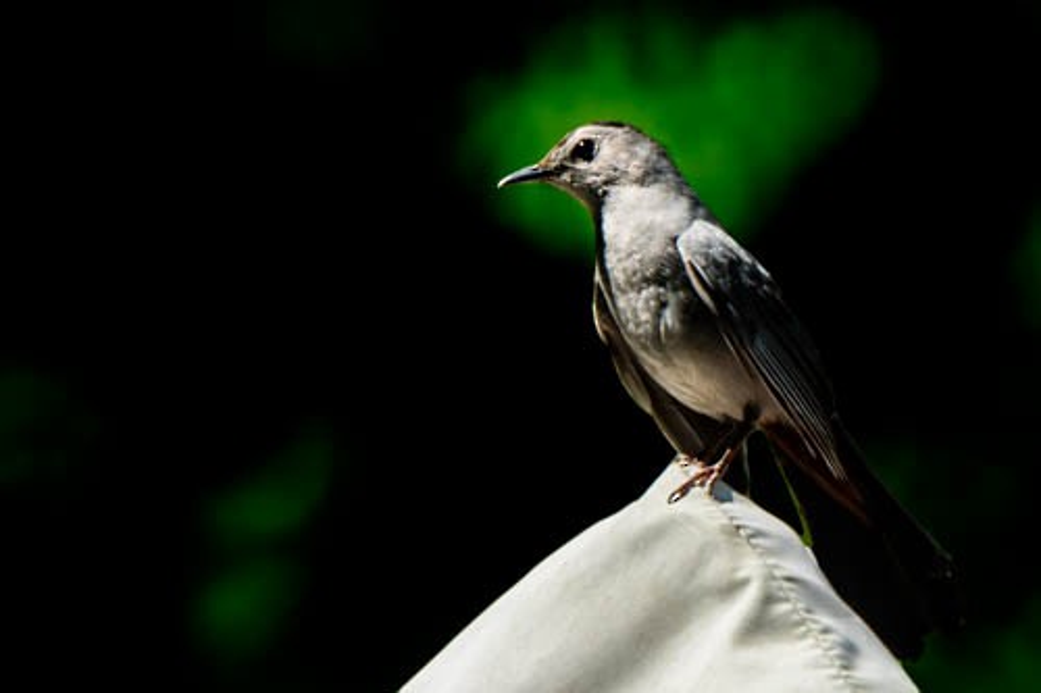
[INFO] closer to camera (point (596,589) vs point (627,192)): Point (596,589)
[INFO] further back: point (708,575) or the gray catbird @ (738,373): The gray catbird @ (738,373)
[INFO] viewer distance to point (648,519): 19 inches
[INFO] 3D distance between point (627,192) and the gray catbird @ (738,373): 3 inches
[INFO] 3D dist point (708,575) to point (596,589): 1 inch
